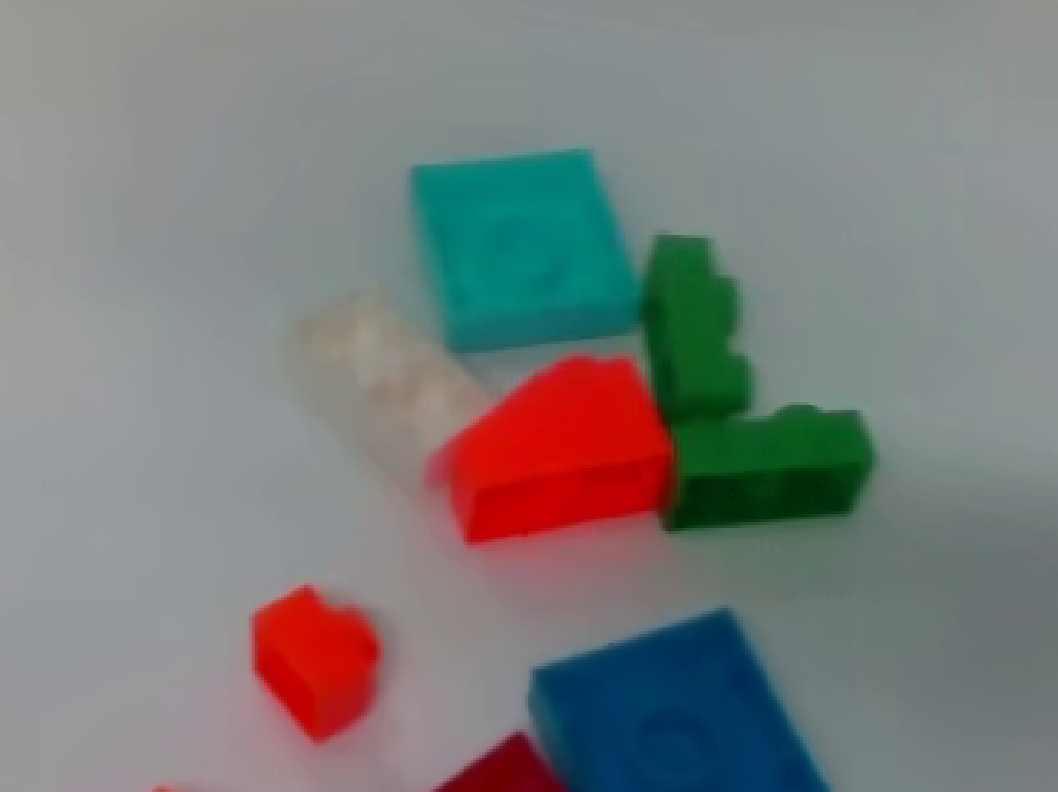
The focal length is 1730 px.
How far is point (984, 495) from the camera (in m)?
0.282
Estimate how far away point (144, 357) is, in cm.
27.3
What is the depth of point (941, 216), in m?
0.313
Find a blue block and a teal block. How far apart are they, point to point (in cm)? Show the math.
Blue block: at (678, 741), depth: about 23.9 cm
Teal block: at (523, 245), depth: about 28.1 cm
Difference in the image plane: about 7.9 cm
Depth difference = 28.1 - 23.9 = 4.2 cm
Total distance = sqrt(difference in the image plane^2 + depth difference^2) = sqrt(7.9^2 + 4.2^2) = 8.9 cm
